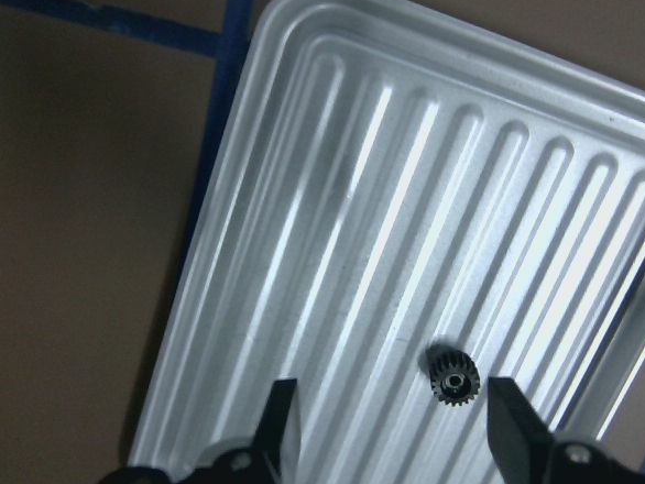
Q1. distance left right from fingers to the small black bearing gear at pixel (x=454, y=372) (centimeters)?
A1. Right 3.1 centimeters

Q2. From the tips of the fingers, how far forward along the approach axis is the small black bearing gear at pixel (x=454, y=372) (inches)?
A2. Approx. 2.4 inches

